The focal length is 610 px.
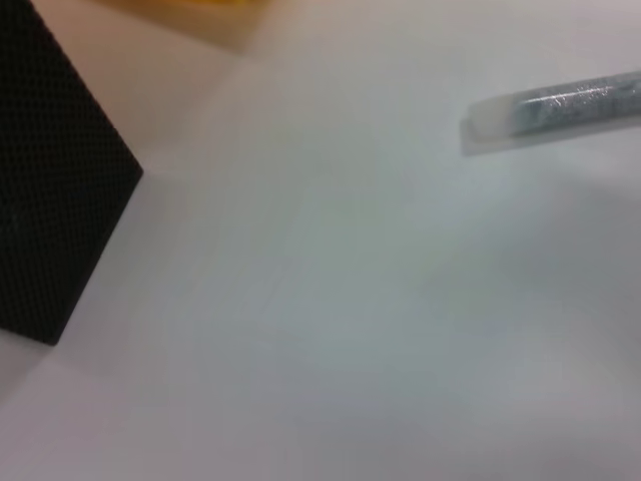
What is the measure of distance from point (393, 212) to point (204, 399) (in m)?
0.094

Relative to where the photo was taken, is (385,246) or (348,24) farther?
(348,24)

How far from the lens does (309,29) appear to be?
25.1 centimetres

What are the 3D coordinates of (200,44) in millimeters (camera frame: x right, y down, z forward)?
(-46, -81, 249)

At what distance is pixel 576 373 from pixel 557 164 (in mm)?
77

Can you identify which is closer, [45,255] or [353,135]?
[45,255]

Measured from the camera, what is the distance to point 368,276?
0.217 metres

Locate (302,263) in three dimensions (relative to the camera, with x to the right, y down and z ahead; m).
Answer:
(-0.004, 0.007, 0.219)

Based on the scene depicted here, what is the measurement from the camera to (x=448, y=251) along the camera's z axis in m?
0.220

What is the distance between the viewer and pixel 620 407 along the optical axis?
203mm

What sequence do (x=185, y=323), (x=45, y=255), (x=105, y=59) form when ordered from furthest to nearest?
(x=105, y=59)
(x=185, y=323)
(x=45, y=255)

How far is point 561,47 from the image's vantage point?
0.247m

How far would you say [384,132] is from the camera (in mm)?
236

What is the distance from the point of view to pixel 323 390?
205 mm

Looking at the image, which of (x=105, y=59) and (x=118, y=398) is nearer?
(x=118, y=398)

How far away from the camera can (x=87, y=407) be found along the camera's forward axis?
8.04 inches

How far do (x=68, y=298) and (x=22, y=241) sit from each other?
39 mm

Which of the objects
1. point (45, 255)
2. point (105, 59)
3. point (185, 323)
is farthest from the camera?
point (105, 59)

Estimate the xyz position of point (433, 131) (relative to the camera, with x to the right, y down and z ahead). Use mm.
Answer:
(46, -43, 236)

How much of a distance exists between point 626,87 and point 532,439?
0.135 metres

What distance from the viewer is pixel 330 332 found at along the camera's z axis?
211 mm

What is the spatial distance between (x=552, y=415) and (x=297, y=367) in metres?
0.085
